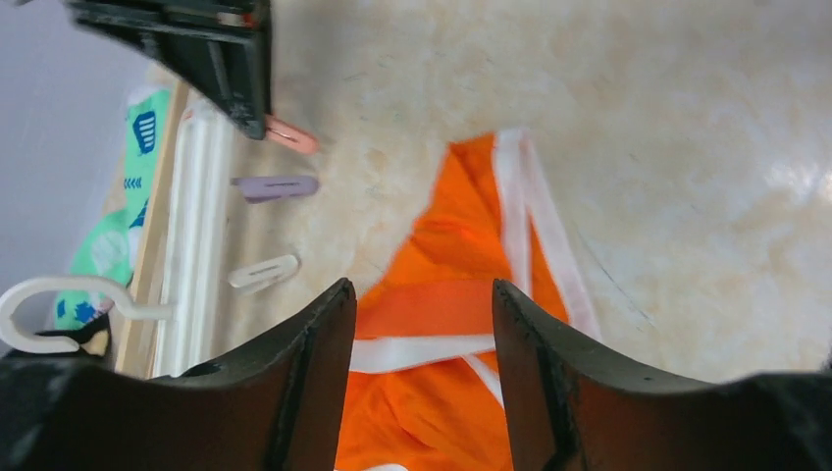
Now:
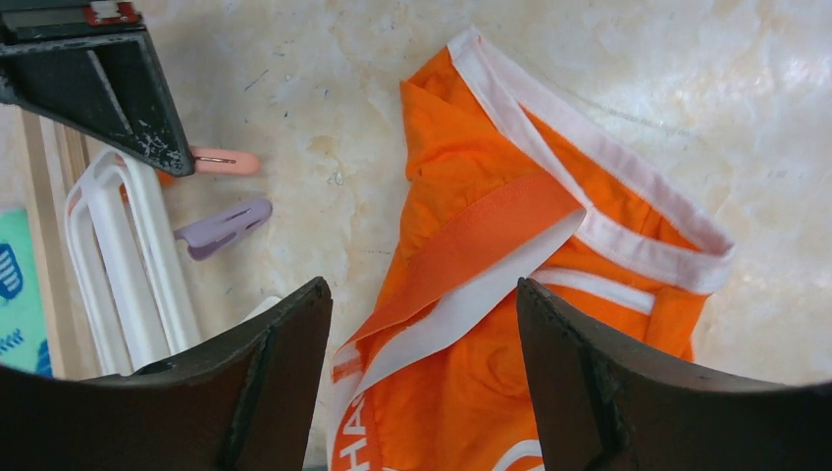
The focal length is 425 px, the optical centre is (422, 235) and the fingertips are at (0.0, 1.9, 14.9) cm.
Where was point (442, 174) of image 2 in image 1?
[434, 241]
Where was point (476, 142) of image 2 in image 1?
[476, 229]
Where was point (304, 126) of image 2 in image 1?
[371, 135]
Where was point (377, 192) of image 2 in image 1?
[396, 219]
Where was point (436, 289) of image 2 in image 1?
[384, 329]
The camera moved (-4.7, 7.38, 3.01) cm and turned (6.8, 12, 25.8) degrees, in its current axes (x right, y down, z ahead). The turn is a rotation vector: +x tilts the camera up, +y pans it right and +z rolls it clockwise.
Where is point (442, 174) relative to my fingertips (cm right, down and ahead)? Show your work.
Match in image 1: (434, 241)
Lens distortion: small
With the camera's turn undone = (434, 241) rotated by (-6.8, -12, -25.8) degrees = (360, 305)
Disparity in y = 305 − 174 = 131 px
Pixels from centre = 305 − 235 = 70 px
Depth = (focal length × move down − pixels from centre × move ahead) / disparity = (425 × 7.38 − 70 × 3.01) / 131 = (3136.5 − 210.7) / 131 = 2925.8 / 131 = 22.3 cm
Right of the camera = (x − centre x) × depth / focal length = (442 − 422) × 22.3 / 425 = 1.0 cm
Down from the camera = (y − centre y) × depth / focal length = (174 − 235) × 22.3 / 425 = -3.2 cm
Offset = (right, down, depth) − fingertips = (1.0, -3.2, 22.3) − (0.0, 1.9, 14.9) = (1.0, -5.1, 7.4) cm
Would closing now pinch that exact spot? no
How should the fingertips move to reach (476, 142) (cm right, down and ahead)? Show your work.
Match in image 1: (476, 229)
Lens distortion: small
With the camera's turn undone = (476, 229) rotated by (-6.8, -12, -25.8) degrees = (393, 275)
Disparity in y = 275 − 142 = 133 px
Pixels from centre = 275 − 235 = 40 px
Depth = (focal length × move down − pixels from centre × move ahead) / disparity = (425 × 7.38 − 40 × 3.01) / 133 = (3136.5 − 120.4) / 133 = 3016.1 / 133 = 22.7 cm
Right of the camera = (x − centre x) × depth / focal length = (476 − 422) × 22.7 / 425 = 2.9 cm
Down from the camera = (y − centre y) × depth / focal length = (142 − 235) × 22.7 / 425 = -5.0 cm
Offset = (right, down, depth) − fingertips = (2.9, -5.0, 22.7) − (0.0, 1.9, 14.9) = (2.9, -6.9, 7.8) cm
Would closing now pinch that exact spot? no
